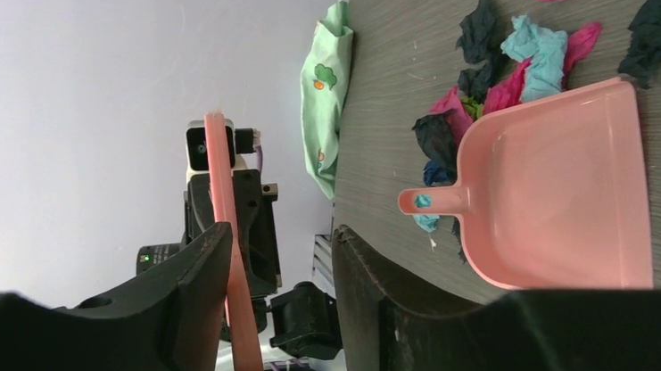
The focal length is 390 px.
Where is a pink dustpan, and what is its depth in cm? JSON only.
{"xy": [557, 198], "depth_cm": 28.1}
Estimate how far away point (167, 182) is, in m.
0.749
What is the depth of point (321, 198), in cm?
82.8
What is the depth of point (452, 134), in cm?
36.1
